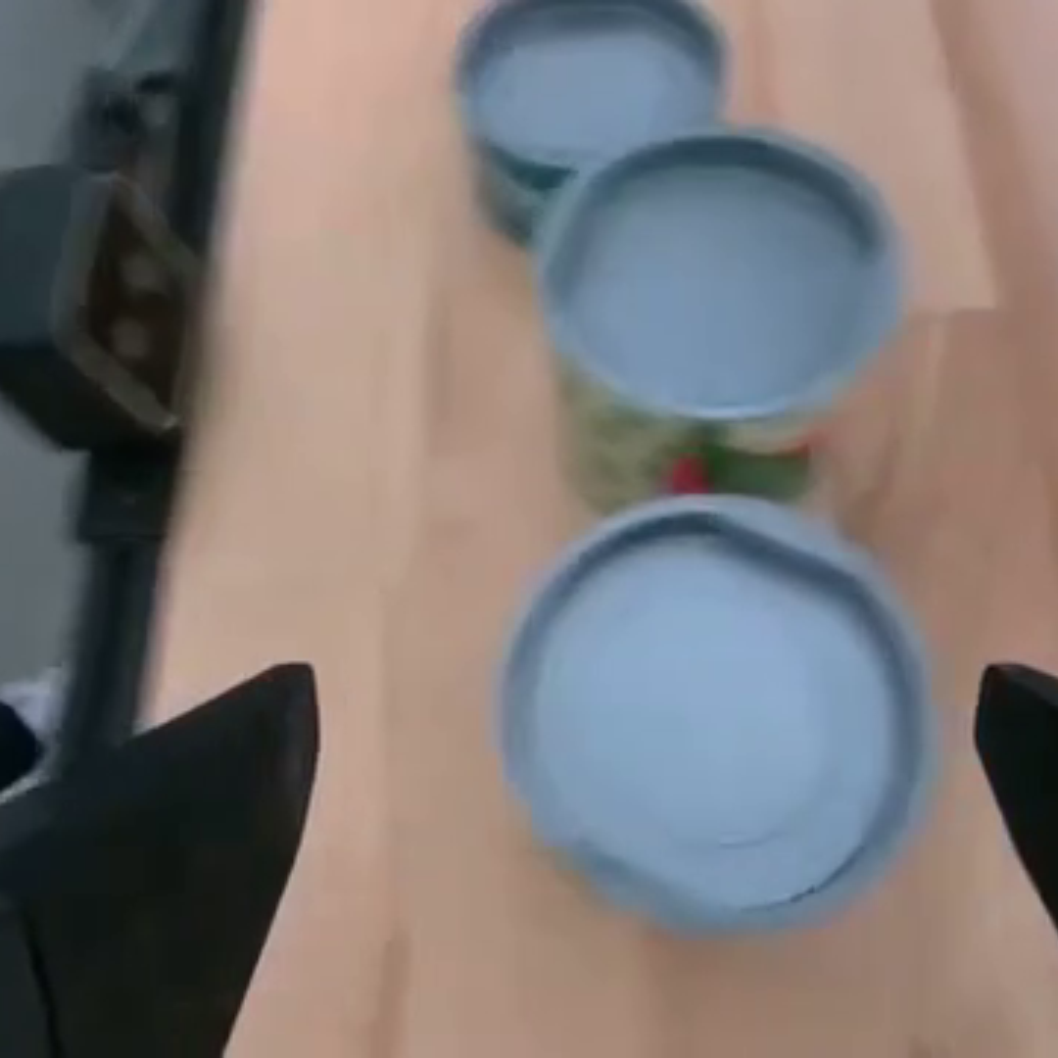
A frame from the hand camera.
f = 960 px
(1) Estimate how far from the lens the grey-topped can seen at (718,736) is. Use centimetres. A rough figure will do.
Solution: 14 cm
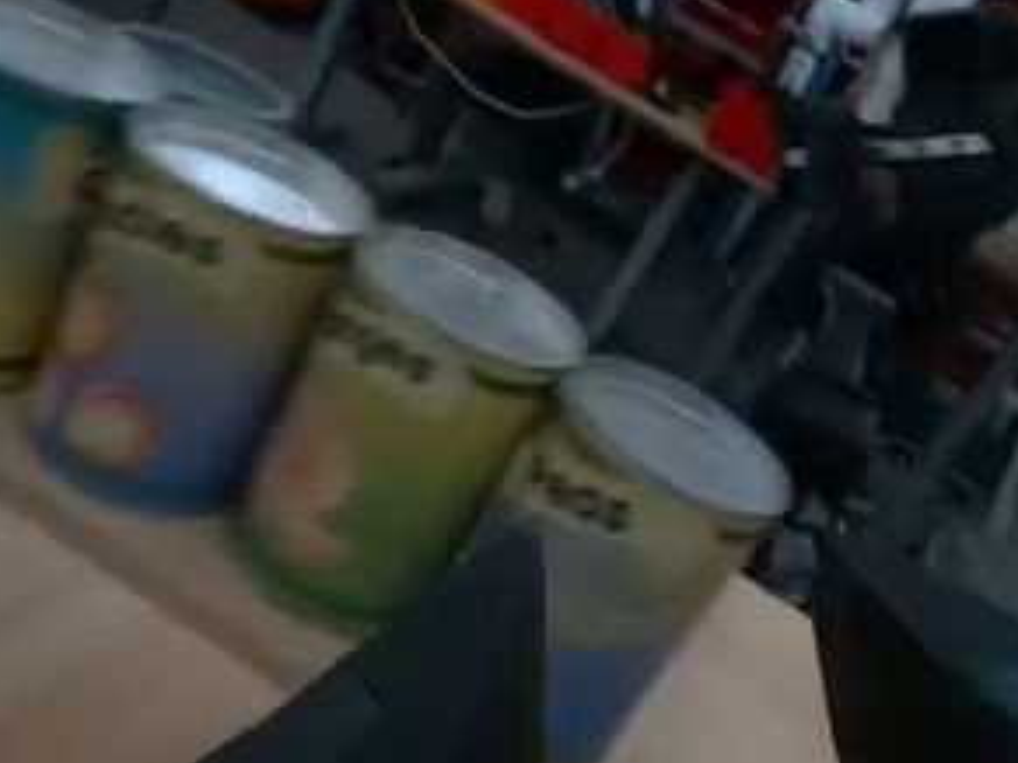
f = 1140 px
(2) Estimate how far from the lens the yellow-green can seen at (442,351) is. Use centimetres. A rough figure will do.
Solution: 28 cm
